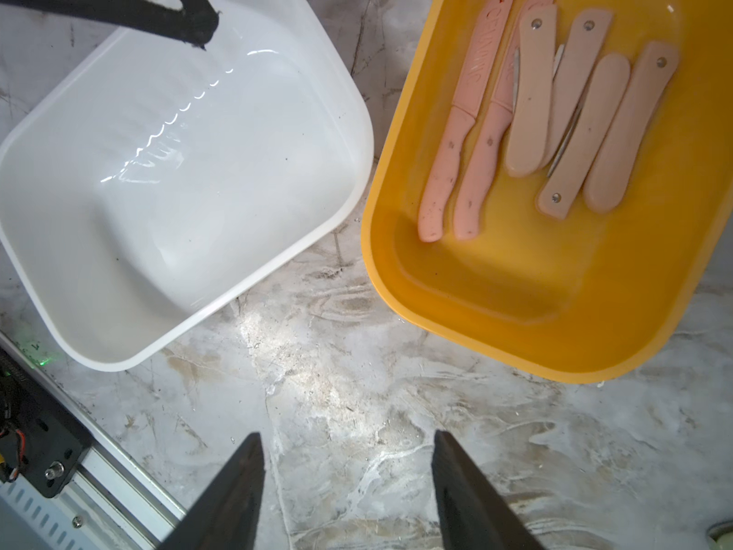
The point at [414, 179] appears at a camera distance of 224 millimeters.
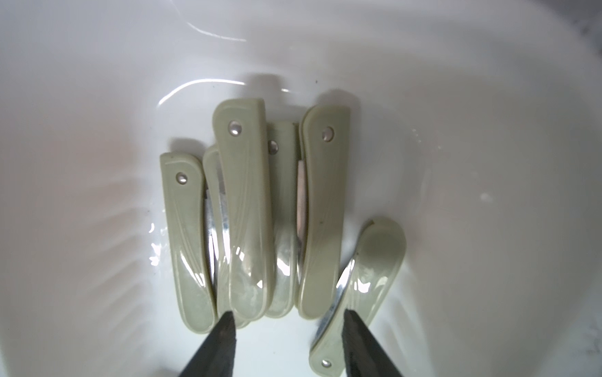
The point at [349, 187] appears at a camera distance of 115 millimeters.
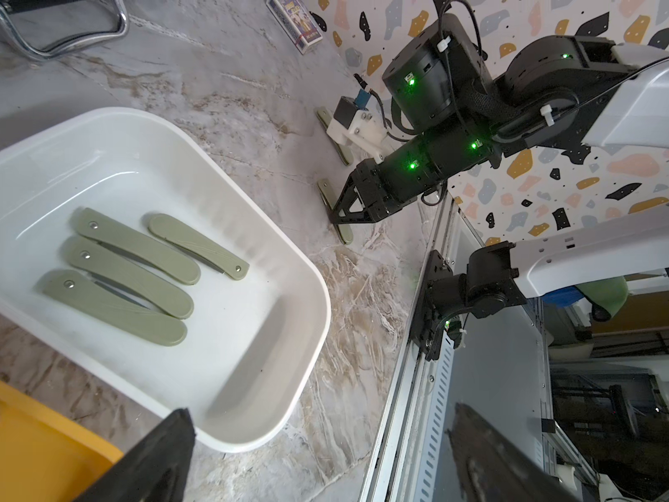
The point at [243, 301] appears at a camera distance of 283 millimeters.
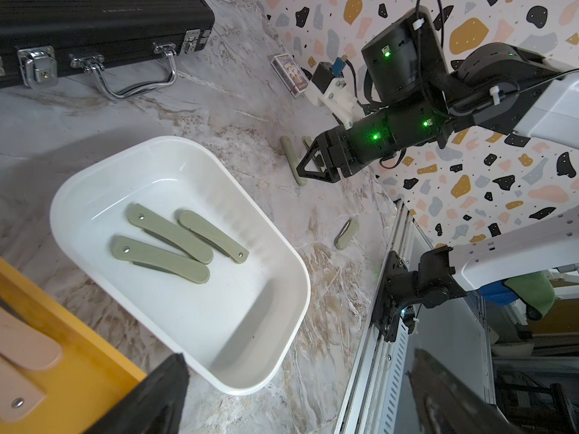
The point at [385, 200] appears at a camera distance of 670 millimeters.
